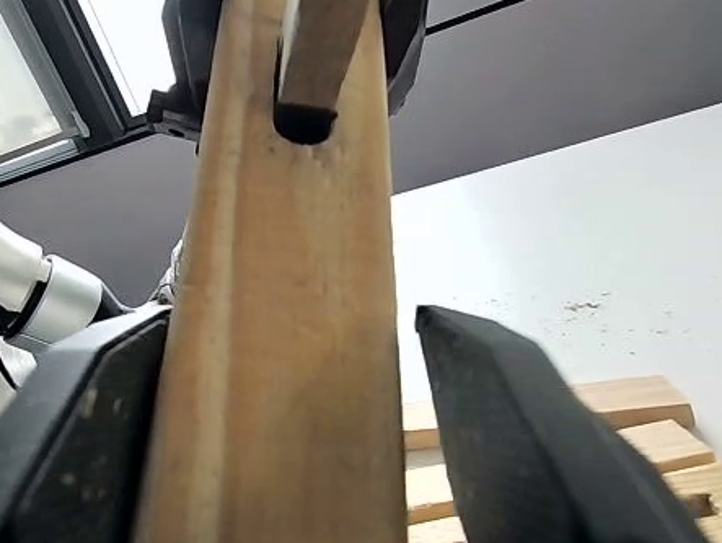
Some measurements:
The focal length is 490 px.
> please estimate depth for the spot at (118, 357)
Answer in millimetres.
Looks like 70mm.
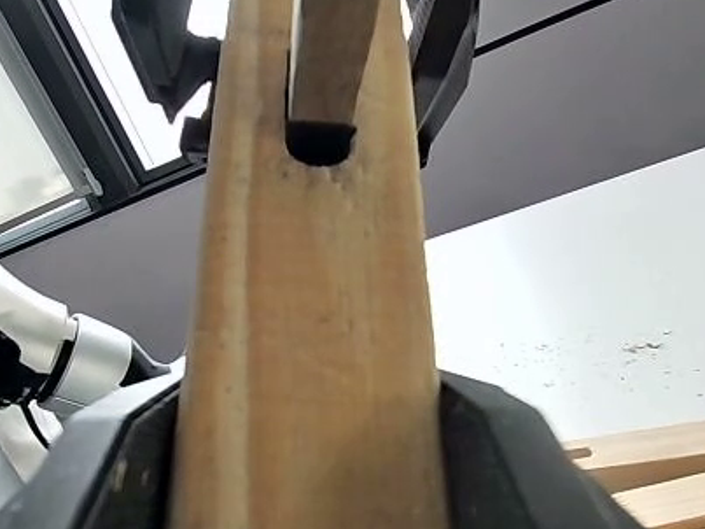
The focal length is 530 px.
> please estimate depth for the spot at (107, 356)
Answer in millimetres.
Looks like 344mm.
